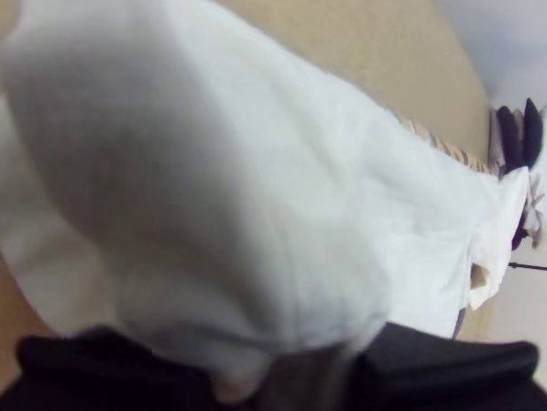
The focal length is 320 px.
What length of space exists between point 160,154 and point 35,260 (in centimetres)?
4.9

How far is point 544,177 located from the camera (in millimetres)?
422

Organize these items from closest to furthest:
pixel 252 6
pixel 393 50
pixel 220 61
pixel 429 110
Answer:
1. pixel 220 61
2. pixel 252 6
3. pixel 393 50
4. pixel 429 110

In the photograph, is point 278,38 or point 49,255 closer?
point 49,255

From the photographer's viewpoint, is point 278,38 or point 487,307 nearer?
point 278,38

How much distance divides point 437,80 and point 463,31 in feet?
1.260

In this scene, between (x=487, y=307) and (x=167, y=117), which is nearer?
(x=167, y=117)

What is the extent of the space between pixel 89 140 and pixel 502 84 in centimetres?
96.0

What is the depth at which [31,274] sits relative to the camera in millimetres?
70

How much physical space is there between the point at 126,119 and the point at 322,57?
0.115 metres

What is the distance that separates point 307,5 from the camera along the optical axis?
14.5cm

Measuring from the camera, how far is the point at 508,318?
1.129 meters

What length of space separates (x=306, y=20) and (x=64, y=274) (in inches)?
6.15

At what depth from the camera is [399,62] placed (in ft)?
0.715

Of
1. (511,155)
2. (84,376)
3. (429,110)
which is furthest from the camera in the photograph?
(511,155)

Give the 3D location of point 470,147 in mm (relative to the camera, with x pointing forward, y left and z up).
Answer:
(383, -279, 86)

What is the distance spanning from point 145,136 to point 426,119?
0.834ft

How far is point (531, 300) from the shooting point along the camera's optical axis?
3.502 ft

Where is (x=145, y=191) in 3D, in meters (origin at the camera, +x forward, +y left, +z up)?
(0.078, 0.033, 0.004)

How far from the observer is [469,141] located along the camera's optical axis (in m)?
0.381

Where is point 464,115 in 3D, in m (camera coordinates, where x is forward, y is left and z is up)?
(0.361, -0.257, 0.126)

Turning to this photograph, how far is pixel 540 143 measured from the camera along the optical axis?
41.7 cm

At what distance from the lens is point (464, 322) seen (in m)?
0.414
